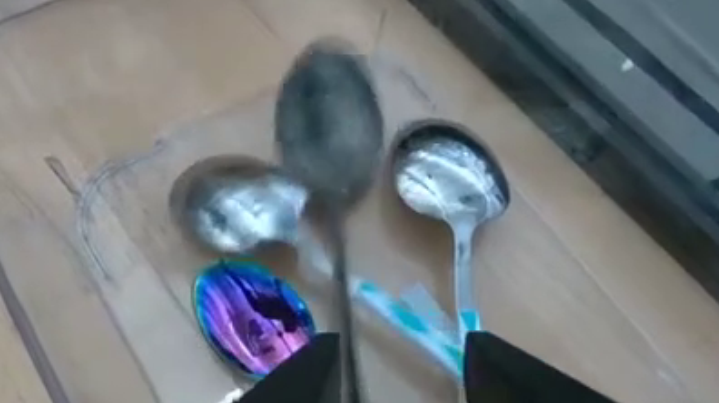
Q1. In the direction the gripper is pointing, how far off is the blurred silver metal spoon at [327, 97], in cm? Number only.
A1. 13.1

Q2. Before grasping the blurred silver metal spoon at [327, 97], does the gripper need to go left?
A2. Yes

